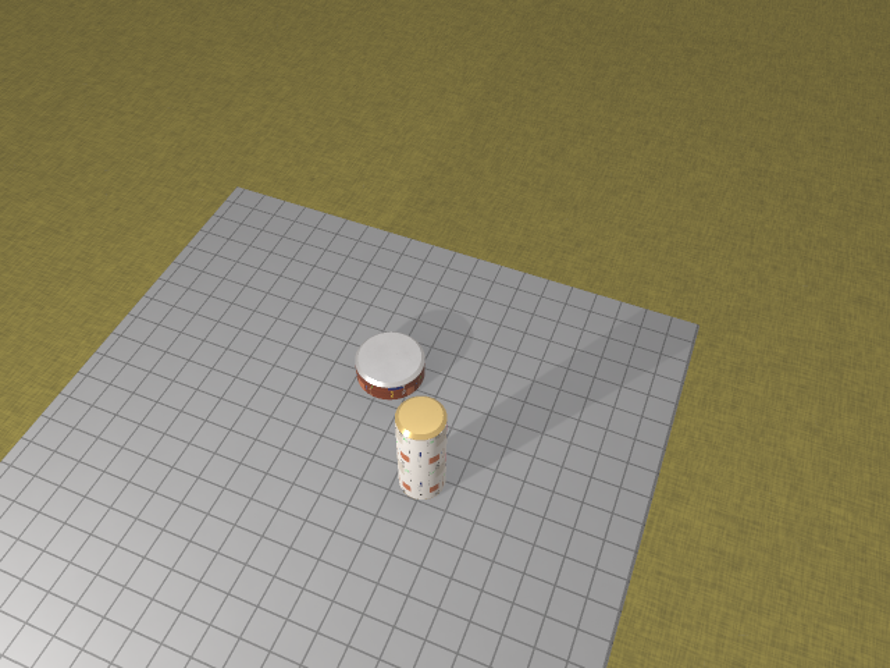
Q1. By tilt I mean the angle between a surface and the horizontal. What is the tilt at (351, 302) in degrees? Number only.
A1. 0

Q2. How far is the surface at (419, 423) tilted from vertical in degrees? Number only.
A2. 90

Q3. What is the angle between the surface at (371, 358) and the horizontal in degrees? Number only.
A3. 0

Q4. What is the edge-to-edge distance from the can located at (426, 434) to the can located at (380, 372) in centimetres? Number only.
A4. 8.5

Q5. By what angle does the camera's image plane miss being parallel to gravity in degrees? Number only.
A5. 51

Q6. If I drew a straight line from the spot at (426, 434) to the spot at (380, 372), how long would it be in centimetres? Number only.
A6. 18.7

